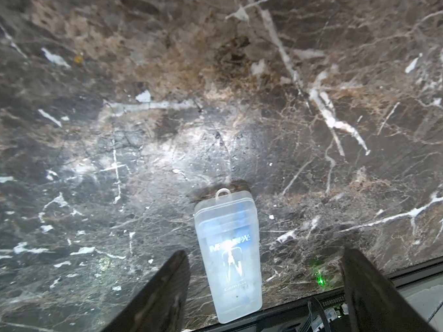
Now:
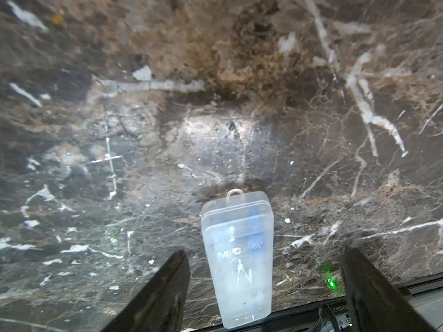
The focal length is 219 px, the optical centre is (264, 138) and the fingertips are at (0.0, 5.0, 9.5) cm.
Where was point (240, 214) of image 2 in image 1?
[228, 210]
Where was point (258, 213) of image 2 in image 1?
[243, 208]
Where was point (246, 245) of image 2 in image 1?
[235, 238]
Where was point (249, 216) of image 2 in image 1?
[235, 212]
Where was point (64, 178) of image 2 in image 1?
[77, 186]
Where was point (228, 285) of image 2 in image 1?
[221, 278]
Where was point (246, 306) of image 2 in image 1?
[238, 299]
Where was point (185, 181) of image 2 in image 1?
[180, 184]
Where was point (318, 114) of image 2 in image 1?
[289, 122]
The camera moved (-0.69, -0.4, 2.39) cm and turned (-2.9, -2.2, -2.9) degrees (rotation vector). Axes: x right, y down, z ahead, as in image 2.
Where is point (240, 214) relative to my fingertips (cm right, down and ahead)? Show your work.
Same point in image 1: (228, 210)
Lens distortion: small
Without the rotation = (228, 210) rotated by (2.9, 2.2, 2.9) degrees = (234, 196)
Disparity in y = 196 − 214 = -18 px
Pixels from centre = 196 − 138 = 58 px
Depth = (focal length × move down − pixels from centre × move ahead) / disparity = (219 × (-0.4) − 58 × 2.39) / (-18) = (-87.6 − 138.62) / (-18) = -226.22 / (-18) = 12.6 cm
Right of the camera ≈ -1.4 cm
Down from the camera ≈ 4.1 cm
From the fingertips = (right, down, depth) − fingertips = (-1.4, 4.1, 12.6) − (0.0, 5.0, 9.5) = (-1.4, -0.9, 3.1) cm
If I closed now, would that point be between the fingertips? no
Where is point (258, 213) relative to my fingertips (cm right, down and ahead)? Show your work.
Same point in image 1: (243, 208)
Lens distortion: small
Without the rotation = (243, 208) rotated by (2.9, 2.2, 2.9) degrees = (249, 195)
Disparity in y = 195 − 213 = -18 px
Pixels from centre = 195 − 138 = 57 px
Depth = (focal length × move down − pixels from centre × move ahead) / disparity = (219 × (-0.4) − 57 × 2.39) / (-18) = (-87.6 − 136.23) / (-18) = -223.83 / (-18) = 12.4 cm
Right of the camera ≈ -0.4 cm
Down from the camera ≈ 4.0 cm
From the fingertips = (right, down, depth) − fingertips = (-0.4, 4.0, 12.4) − (0.0, 5.0, 9.5) = (-0.4, -1.0, 2.9) cm
If I closed now, would that point be between the fingertips? no
